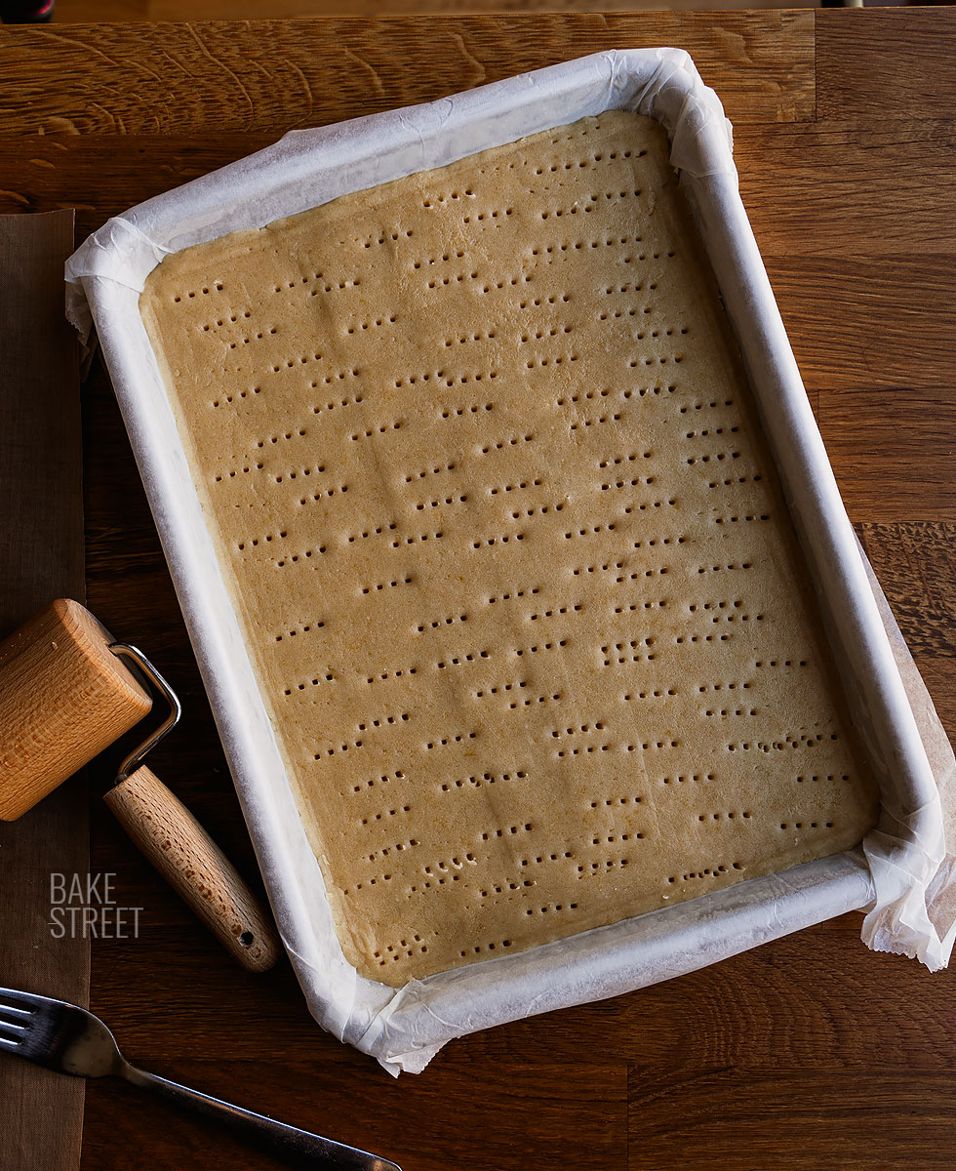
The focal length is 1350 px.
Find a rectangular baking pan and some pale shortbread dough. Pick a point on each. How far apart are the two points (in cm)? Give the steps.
Rectangular baking pan: pixel (798, 470), depth ≈ 52.6 cm
Pale shortbread dough: pixel (509, 546), depth ≈ 54.1 cm
Gap in the image plane ≈ 11.7 cm
Depth gap = 54.1 - 52.6 = 1.5 cm
Distance = √(gap in the image plane² + depth gap²) = √(11.7² + 1.5²) = 11.8 cm
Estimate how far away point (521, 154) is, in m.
0.547
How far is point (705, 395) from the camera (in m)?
0.545
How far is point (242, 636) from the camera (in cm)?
54.4
